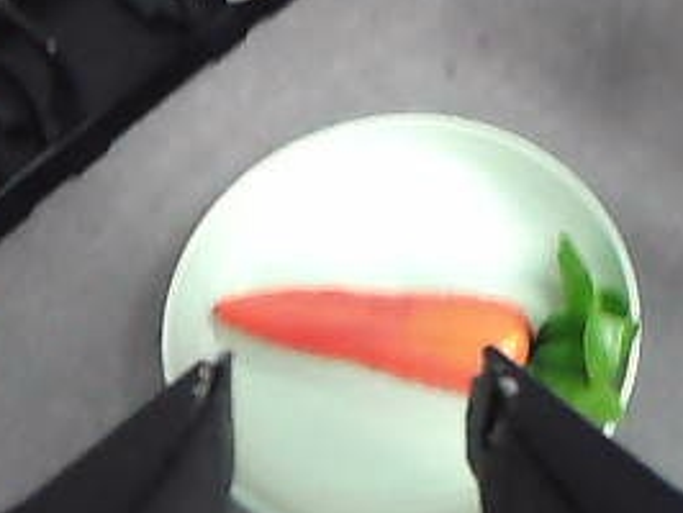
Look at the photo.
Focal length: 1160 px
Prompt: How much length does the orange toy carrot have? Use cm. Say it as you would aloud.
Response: Twelve centimetres

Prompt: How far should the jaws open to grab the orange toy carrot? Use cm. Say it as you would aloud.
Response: Three centimetres

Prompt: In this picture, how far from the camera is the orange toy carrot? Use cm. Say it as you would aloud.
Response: Forty-eight centimetres

